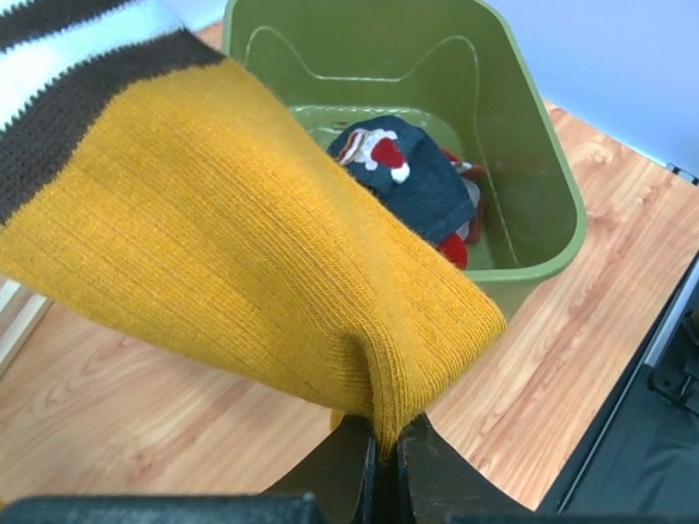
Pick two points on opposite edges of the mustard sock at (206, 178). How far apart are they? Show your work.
Actual size ≈ 6.0 cm
Edge pixels: (91, 318), (274, 97)
Size in the image = √((274 - 91)² + (318 - 97)²) = 287 px
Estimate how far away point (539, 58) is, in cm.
80.1
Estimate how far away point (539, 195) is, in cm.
47.5
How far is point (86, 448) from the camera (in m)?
0.44
